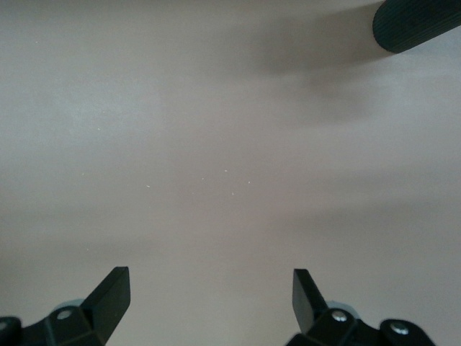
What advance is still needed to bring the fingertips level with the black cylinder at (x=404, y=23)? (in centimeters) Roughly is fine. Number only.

26

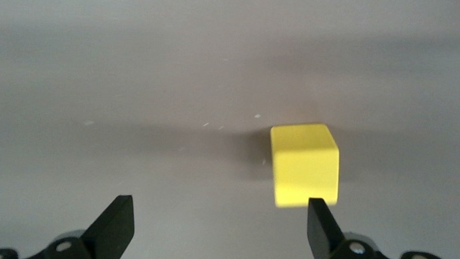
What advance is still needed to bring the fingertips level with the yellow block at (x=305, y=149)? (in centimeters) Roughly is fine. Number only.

5

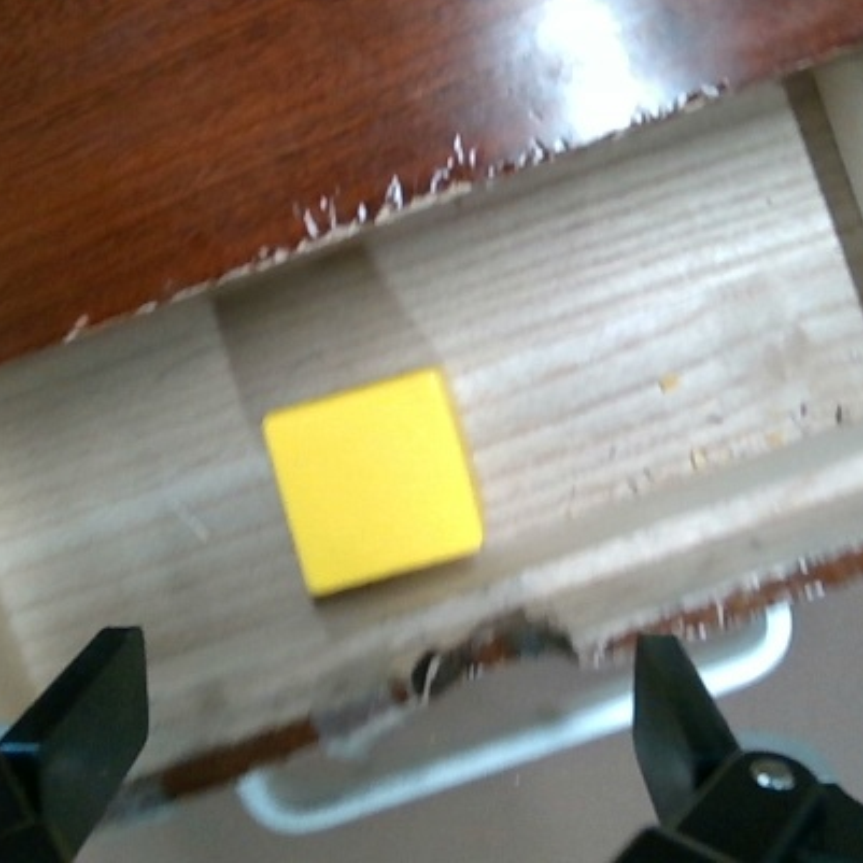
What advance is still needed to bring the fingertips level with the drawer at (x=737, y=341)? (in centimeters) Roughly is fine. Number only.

11

